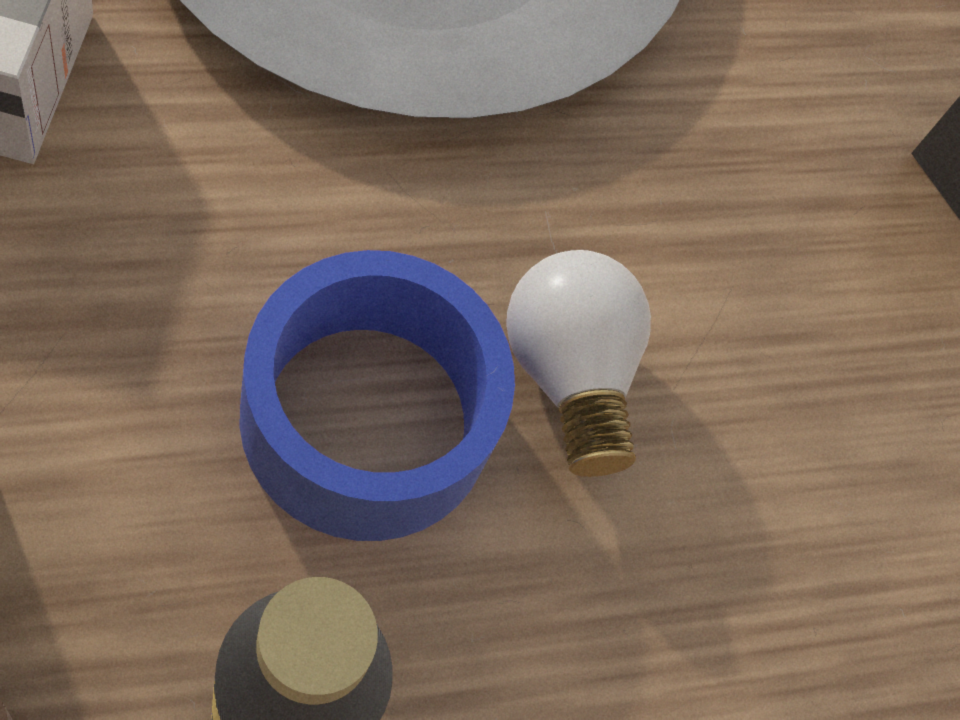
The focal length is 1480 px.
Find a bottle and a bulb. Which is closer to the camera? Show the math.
Bottle: pixel (304, 657), depth ≈ 36.9 cm
Bulb: pixel (583, 350), depth ≈ 54.2 cm
Comparison: 36.9 < 54.2
Answer: bottle
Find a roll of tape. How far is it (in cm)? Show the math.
Pixel: (407, 314)
Opposite edges: (300, 520), (438, 266)
Size in pixels = √((438 - 300)² + (520 - 266)²) = 289 px
Physical size ≈ 10.6 cm
Depth = focal length · physical size / size in pixels = 1480 · 10.6 / 289 = 54.3 cm
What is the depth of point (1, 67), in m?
0.529
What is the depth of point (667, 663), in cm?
54.9
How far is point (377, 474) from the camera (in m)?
0.507
